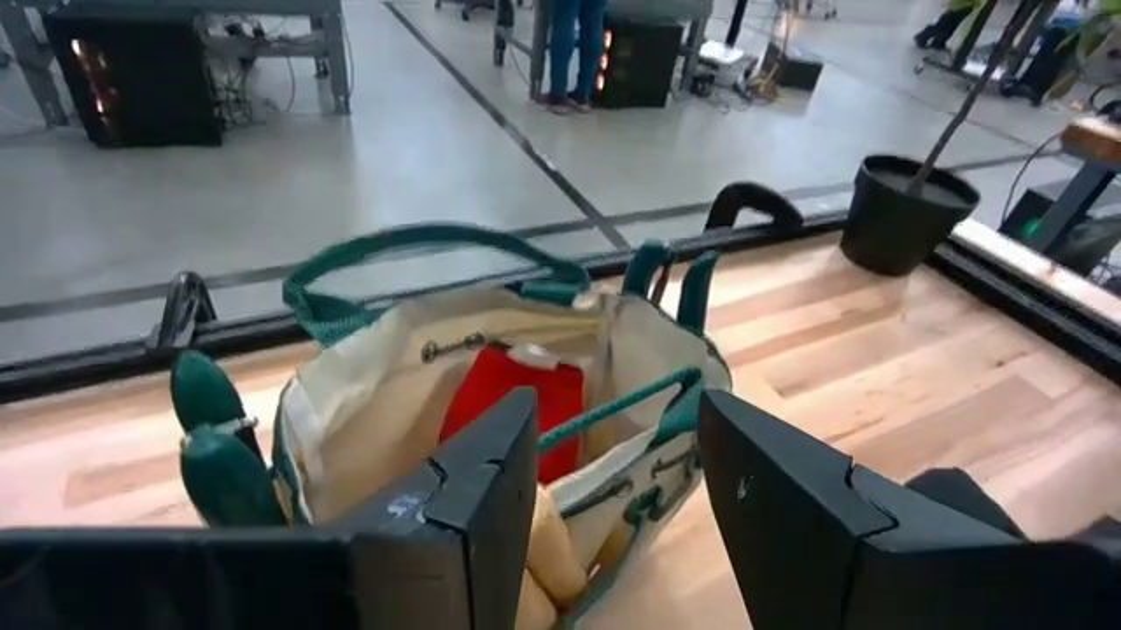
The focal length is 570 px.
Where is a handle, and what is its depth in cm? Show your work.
Location: (741, 195)
Edge pixels: (712, 206), (791, 203)
Span in pixels = sqrt((791 - 712)^2 + (206 - 203)^2) = 79 px
True span ≈ 8.9 cm
Distance = focal length * true span / span in pixels = 570 * 8.9 / 79 = 64.2 cm
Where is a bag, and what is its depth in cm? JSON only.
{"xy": [368, 394], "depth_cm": 24.1}
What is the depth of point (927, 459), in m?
0.42
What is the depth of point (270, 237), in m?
2.01
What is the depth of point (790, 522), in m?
0.07
